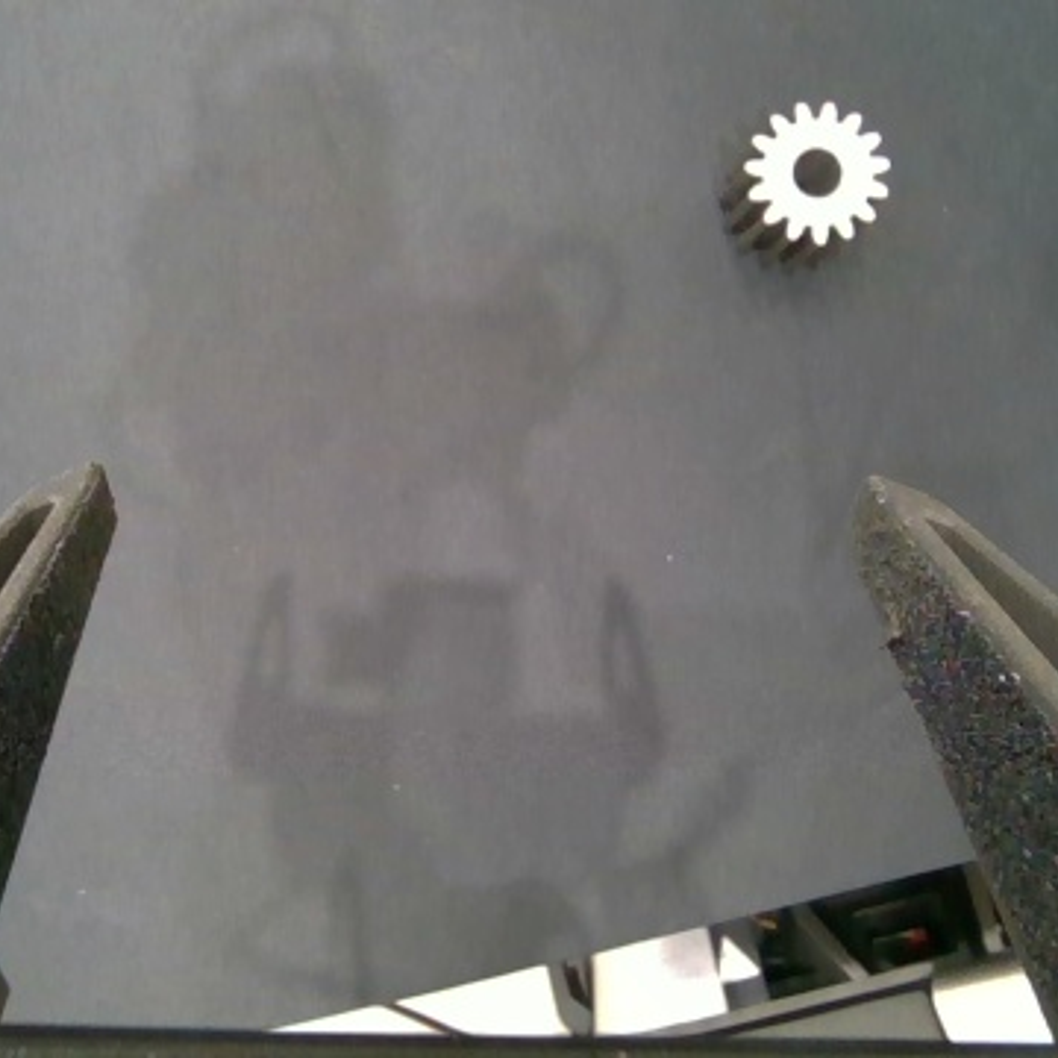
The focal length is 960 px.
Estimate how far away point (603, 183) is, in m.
0.307
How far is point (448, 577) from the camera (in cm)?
30.4
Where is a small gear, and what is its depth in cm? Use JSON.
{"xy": [803, 189], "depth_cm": 29.8}
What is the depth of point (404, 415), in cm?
30.5
